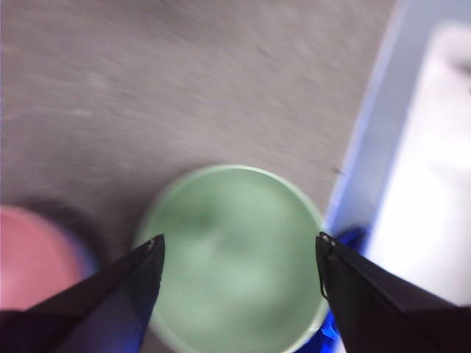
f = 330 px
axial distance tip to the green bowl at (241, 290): 5.5 inches
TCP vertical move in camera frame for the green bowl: Down
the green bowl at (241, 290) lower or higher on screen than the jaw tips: Lower
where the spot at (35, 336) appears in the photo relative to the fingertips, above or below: Below
